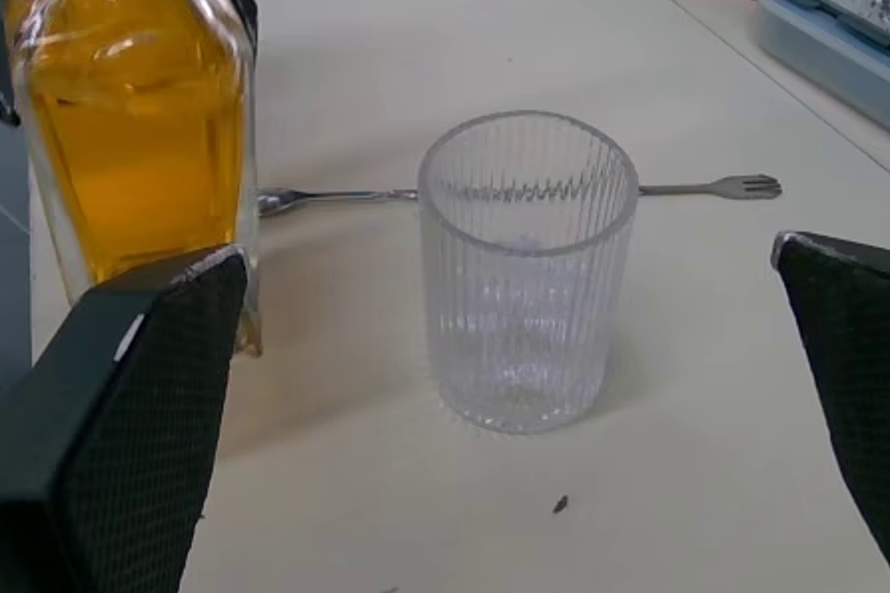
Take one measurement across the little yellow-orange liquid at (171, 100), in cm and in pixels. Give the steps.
Real span ≈ 5.1 cm
Endpoints: (43, 140), (242, 79)
Span in the image = √((242 − 43)² + (140 − 79)²) = 208 px
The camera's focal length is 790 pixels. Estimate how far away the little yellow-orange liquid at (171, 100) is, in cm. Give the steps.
Distance = focal length × real span / span in the image = 790 × 5.1 / 208 = 19.4 cm
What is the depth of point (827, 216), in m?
0.36
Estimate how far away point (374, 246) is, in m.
0.35
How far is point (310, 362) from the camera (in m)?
0.30
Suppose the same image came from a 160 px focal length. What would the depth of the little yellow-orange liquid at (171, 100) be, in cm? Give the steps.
Distance = focal length × real span / span in the image = 160 × 5.1 / 208 = 3.9 cm
